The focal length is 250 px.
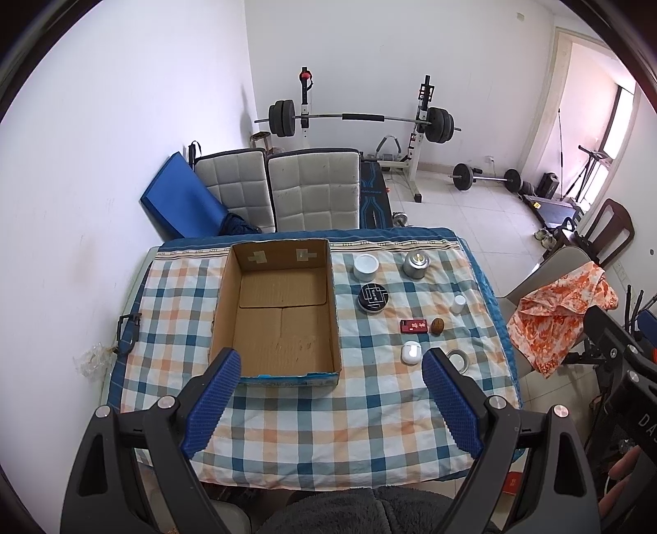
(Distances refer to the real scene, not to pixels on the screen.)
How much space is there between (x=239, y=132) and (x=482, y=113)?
2.387 meters

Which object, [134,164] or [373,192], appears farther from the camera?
[373,192]

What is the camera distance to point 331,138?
84.63 inches

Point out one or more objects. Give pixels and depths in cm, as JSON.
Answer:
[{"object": "checked tablecloth", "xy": [328, 431], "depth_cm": 45.8}]

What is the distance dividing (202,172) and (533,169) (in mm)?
3469

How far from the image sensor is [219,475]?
1.264 ft

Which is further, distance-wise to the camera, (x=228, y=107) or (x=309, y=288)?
(x=228, y=107)

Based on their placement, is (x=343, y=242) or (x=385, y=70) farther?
(x=385, y=70)

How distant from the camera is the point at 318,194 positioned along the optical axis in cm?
110.3

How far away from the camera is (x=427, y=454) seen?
0.416m

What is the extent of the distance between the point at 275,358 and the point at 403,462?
37.5 cm

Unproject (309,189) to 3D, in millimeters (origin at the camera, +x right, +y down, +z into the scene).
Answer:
(-93, -398, 1083)

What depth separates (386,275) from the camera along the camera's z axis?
0.705 m

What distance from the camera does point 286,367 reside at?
548 mm

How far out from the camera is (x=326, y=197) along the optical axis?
1116 millimetres

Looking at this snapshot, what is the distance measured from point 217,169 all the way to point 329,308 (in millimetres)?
939

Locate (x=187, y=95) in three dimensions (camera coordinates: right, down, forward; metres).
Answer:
(-0.719, -0.926, 0.867)

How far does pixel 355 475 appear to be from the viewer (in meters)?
0.396
